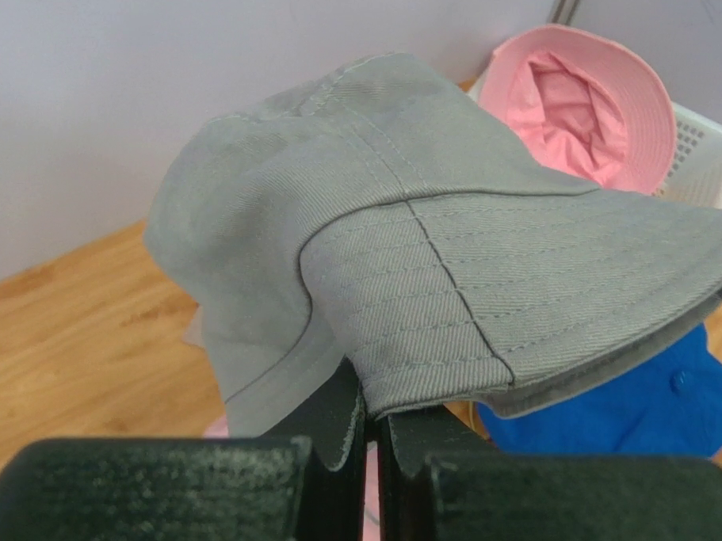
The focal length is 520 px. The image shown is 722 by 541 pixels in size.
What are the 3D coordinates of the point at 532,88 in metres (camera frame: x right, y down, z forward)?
(0.244, -0.259, 0.726)

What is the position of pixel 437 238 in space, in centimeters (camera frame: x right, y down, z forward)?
(1.7, -0.7, 11.2)

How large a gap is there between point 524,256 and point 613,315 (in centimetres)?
2.2

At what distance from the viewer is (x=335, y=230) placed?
117 millimetres

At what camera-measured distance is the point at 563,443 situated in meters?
0.363

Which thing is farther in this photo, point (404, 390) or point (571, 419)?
point (571, 419)

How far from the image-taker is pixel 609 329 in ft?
0.335

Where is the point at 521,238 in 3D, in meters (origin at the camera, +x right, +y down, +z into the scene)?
(0.037, -0.007, 0.116)

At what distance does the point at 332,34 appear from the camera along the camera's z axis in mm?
626

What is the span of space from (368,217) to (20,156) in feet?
1.770

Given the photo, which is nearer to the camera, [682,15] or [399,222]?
[399,222]

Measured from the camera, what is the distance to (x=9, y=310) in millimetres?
611

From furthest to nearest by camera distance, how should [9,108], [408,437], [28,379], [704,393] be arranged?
[28,379] → [9,108] → [704,393] → [408,437]

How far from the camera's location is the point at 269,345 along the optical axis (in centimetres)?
15.1

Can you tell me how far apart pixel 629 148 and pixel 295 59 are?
48.0 cm

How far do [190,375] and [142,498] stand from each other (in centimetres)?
59.1

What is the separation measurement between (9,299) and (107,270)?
4.42 inches

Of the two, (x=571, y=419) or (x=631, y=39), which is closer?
(x=571, y=419)

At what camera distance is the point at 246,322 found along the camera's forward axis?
0.153 metres

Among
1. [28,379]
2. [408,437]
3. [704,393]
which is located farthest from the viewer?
[28,379]

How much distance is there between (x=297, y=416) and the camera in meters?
0.087

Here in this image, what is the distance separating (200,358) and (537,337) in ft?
1.802

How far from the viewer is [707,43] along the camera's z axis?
676 millimetres
